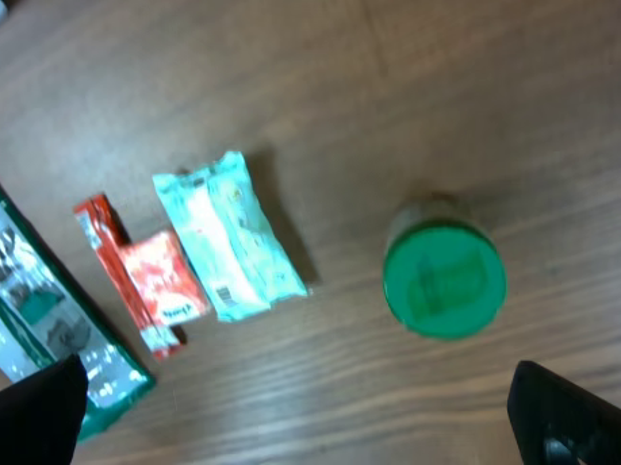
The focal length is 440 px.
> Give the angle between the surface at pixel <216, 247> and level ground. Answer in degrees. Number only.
11
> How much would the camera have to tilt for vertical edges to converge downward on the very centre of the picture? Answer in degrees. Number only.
21
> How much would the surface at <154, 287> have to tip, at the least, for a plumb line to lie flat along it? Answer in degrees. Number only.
86
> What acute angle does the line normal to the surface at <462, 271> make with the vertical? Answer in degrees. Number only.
2
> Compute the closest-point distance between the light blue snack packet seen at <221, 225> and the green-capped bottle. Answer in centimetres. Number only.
7.3
